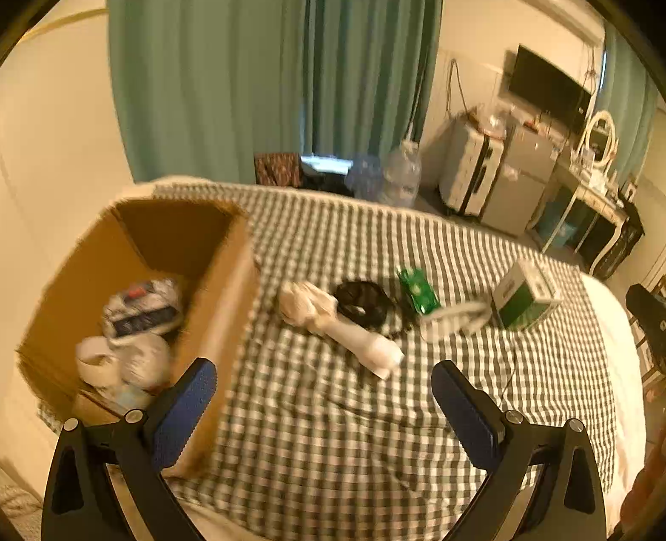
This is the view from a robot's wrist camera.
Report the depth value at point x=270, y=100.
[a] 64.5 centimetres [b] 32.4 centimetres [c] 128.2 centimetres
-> c
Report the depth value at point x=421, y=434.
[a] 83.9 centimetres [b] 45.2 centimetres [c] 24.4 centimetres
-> c
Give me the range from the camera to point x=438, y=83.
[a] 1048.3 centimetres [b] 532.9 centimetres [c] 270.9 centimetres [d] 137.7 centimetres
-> d
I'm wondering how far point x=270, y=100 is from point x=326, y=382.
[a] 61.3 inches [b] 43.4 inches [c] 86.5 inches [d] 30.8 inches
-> a
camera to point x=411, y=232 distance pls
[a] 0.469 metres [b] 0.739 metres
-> a
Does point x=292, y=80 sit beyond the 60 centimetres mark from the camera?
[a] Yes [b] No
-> a
